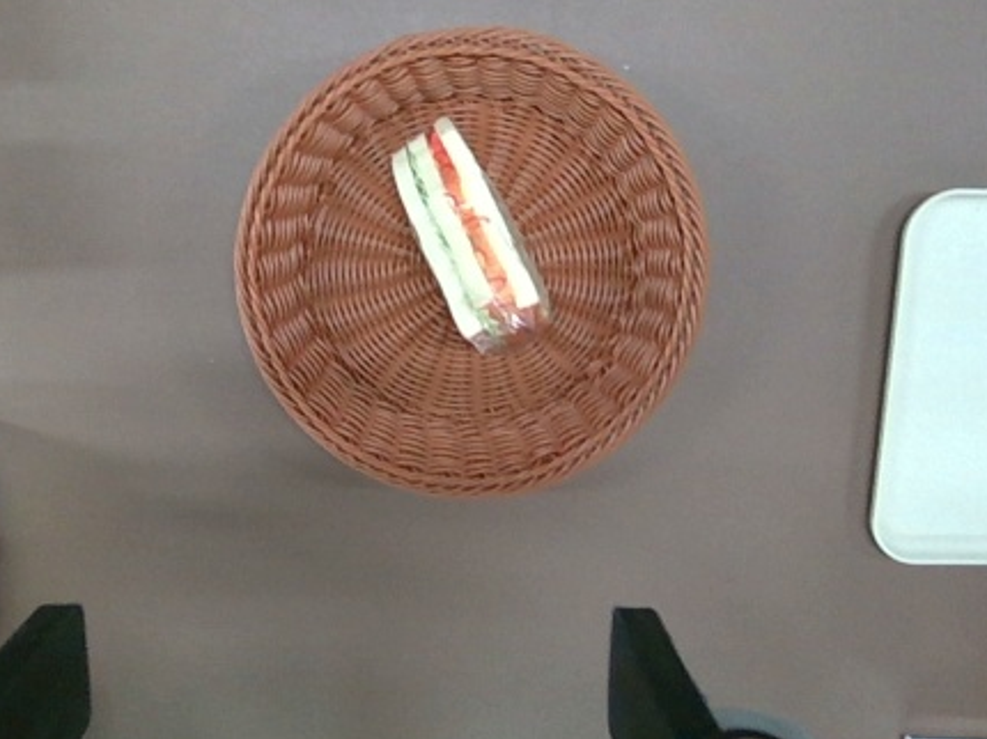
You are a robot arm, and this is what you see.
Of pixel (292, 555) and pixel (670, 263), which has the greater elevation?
The one that's higher is pixel (670, 263).
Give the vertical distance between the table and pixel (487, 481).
Measured up from the table, pixel (487, 481) is at 0.05 m.
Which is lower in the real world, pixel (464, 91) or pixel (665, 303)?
Of pixel (464, 91) and pixel (665, 303), pixel (464, 91) is lower.
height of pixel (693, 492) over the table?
Pixel (693, 492) is 0.00 m above the table.
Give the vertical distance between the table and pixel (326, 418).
Relative to the table, the height of pixel (326, 418) is 0.04 m.
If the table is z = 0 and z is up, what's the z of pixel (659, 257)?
Measured up from the table, pixel (659, 257) is at 0.04 m.
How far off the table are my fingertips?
The tool tip's height over the table is 0.46 m.
